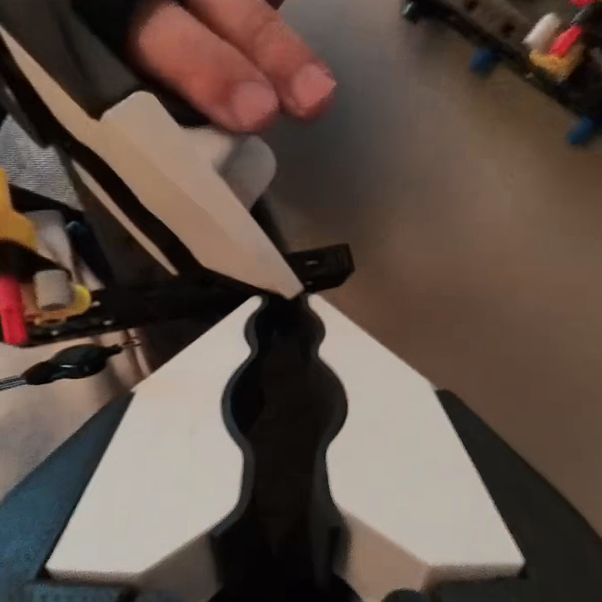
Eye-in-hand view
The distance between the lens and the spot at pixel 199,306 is 14.0 centimetres.
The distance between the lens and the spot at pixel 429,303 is 22.2 centimetres.
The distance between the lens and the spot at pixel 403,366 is 10.2 centimetres.
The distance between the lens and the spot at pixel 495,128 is 20.6 centimetres.
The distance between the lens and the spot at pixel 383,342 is 23.3 centimetres.
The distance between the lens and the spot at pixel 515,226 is 20.4 centimetres.
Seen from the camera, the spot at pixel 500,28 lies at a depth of 18.2 centimetres.
